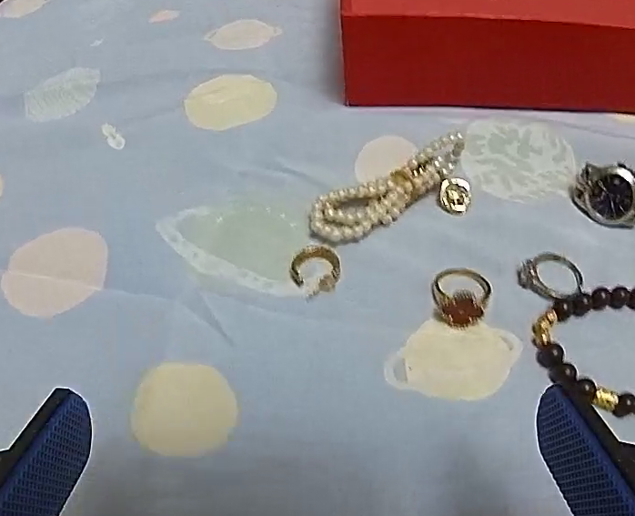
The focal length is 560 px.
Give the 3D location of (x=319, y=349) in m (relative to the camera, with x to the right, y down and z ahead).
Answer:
(0.001, 0.030, 0.181)

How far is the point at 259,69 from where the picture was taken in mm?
278

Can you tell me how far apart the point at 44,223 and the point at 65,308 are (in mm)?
49

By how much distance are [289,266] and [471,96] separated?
0.118 m

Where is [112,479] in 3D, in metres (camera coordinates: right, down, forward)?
(-0.063, 0.068, 0.156)

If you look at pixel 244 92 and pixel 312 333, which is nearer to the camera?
pixel 312 333

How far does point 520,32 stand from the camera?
21.4 centimetres

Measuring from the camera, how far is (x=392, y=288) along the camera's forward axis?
0.635 feet

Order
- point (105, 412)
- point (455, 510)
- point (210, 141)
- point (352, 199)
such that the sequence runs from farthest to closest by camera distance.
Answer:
point (210, 141), point (352, 199), point (105, 412), point (455, 510)

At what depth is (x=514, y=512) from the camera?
14.3 centimetres

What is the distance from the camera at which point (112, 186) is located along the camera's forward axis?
0.233 m

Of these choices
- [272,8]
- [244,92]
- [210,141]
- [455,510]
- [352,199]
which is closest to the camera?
[455,510]

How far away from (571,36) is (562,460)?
0.186 metres

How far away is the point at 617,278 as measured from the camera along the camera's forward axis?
189 mm

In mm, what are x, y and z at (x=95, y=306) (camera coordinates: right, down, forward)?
(-81, 18, 195)

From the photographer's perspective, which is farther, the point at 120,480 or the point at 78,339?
the point at 78,339

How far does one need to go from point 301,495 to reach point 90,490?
65 millimetres

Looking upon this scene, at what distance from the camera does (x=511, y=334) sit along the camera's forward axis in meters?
0.179

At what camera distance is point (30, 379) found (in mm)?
178

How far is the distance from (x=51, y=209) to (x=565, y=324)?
0.211 meters

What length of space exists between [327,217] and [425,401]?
7.9cm

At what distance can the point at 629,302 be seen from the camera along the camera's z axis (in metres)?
0.180

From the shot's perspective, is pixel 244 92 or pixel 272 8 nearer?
pixel 244 92
